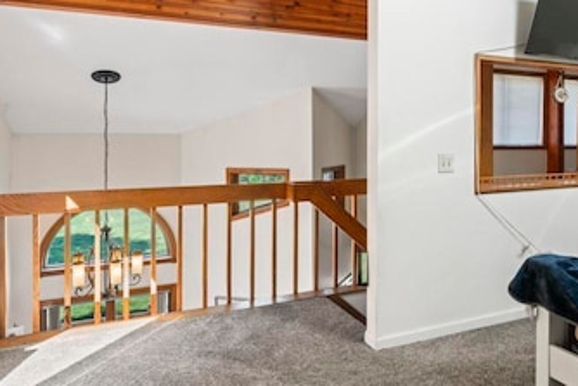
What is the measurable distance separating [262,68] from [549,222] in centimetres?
285

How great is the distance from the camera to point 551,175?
324 cm

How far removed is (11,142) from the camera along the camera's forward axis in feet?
19.8

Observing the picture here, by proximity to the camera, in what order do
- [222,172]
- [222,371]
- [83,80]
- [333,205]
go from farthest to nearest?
[222,172], [83,80], [333,205], [222,371]

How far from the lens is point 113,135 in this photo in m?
6.64

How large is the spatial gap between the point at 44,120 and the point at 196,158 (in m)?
1.83

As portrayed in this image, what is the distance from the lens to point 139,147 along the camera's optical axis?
6856 millimetres

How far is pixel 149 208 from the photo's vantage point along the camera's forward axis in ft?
11.0

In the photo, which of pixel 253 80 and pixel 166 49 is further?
pixel 253 80

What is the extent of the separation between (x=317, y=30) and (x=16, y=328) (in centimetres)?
542

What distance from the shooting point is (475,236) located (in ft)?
9.68

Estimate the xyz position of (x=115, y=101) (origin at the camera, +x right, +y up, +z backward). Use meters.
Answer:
(-1.78, 0.98, -5.19)

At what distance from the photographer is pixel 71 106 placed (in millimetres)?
5282

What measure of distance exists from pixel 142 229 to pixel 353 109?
4.20m

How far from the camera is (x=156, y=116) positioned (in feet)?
19.0

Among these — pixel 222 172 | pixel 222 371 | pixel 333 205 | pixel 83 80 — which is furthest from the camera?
pixel 222 172

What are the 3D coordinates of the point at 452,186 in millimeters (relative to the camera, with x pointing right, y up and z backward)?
(1006, 50, -2861)

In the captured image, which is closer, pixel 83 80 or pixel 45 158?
pixel 83 80

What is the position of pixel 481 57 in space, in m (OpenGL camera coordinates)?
(1.21, 0.85, -2.84)

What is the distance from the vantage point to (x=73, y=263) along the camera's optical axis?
390cm

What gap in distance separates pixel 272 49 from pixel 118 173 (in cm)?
347

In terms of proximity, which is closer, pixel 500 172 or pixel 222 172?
pixel 500 172

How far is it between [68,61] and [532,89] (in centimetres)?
431
